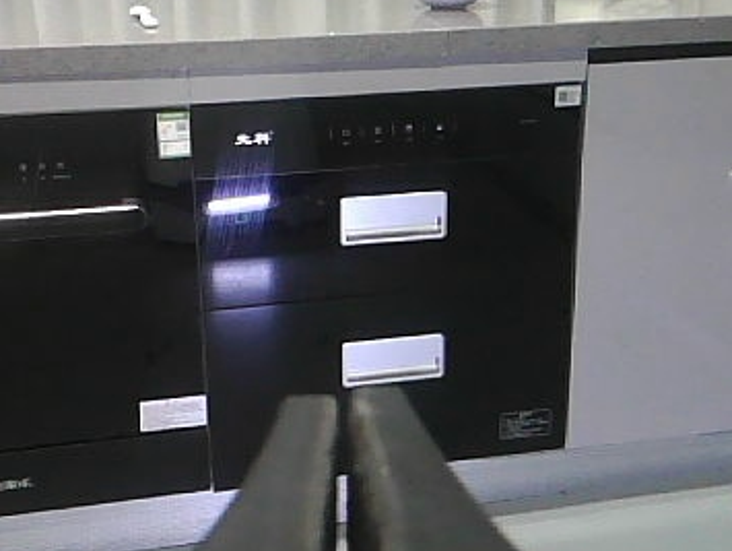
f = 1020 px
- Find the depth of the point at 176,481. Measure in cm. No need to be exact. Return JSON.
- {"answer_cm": 160}
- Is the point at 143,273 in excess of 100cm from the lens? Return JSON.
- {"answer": true}
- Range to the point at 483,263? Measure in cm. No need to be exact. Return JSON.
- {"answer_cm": 157}
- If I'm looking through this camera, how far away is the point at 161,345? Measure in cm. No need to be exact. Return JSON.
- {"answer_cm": 150}
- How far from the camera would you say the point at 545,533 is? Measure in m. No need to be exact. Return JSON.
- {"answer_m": 1.71}
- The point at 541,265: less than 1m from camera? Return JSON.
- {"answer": false}
